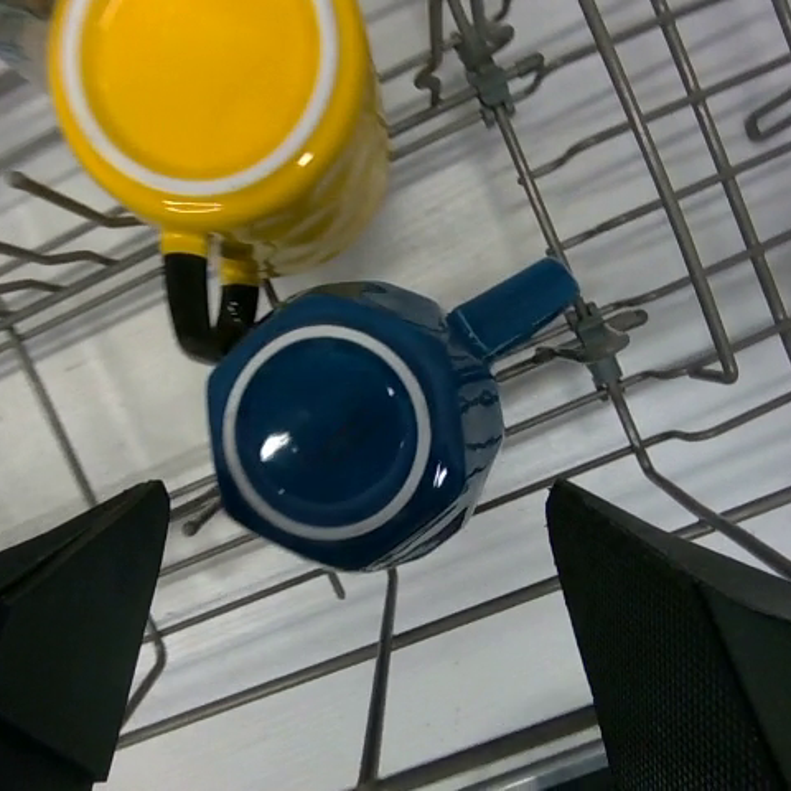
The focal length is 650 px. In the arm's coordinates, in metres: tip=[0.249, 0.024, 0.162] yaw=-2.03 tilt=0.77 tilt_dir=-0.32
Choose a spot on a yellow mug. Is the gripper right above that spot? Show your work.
Yellow mug: pixel (226, 116)
Spot straight below the gripper: (353, 483)
Offset right in the picture ≈ -0.034 m
Offset up in the picture ≈ 0.087 m
Picture right, in the arm's axes = (cos(yaw), sin(yaw)) = (cos(-2.03), sin(-2.03)) = (-0.443, -0.896)
Picture up, in the arm's axes = (-sin(yaw), cos(yaw)) = (0.896, -0.443)
Move = offset right · picture right + offset up · picture up = -0.034 · (-0.443, -0.896) + 0.087 · (0.896, -0.443) = (0.093, -0.008) m
New position = tip + move = (0.249, 0.024) + (0.093, -0.008) = (0.342, 0.016) m
Distance to move = √(0.093² + (-0.008)²) = 0.093 m
Lined up (within 0.02 m)? 0.093 ≥ 0.02, so no
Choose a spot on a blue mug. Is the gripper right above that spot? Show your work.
Blue mug: pixel (355, 416)
Spot straight below the gripper: (353, 483)
Offset right in the picture ≈ 0.002 m
Offset up in the picture ≈ 0.017 m
Picture right, in the arm's axes = (cos(yaw), sin(yaw)) = (cos(-2.03), sin(-2.03)) = (-0.443, -0.896)
Picture up, in the arm's axes = (-sin(yaw), cos(yaw)) = (0.896, -0.443)
Move = offset right · picture right + offset up · picture up = 0.002 · (-0.443, -0.896) + 0.017 · (0.896, -0.443) = (0.014, -0.009) m
New position = tip + move = (0.249, 0.024) + (0.014, -0.009) = (0.263, 0.015) m
Distance to move = √(0.014² + (-0.009)²) = 0.017 m
Lined up (within 0.02 m)? 0.017 < 0.02, so yes
